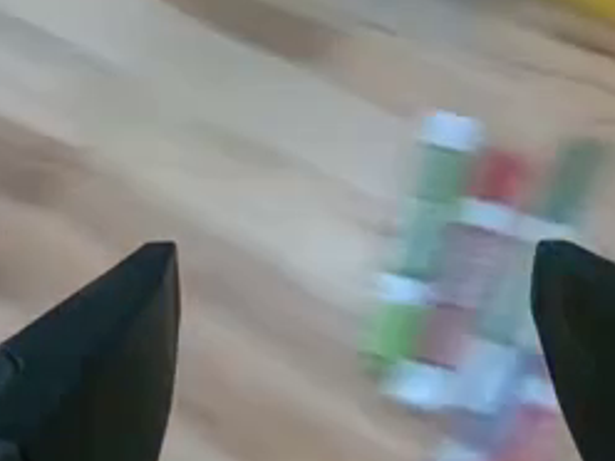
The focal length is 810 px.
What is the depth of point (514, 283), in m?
0.355
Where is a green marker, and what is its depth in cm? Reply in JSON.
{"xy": [452, 135], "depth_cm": 38.8}
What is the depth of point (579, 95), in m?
0.392
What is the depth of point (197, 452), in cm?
33.8
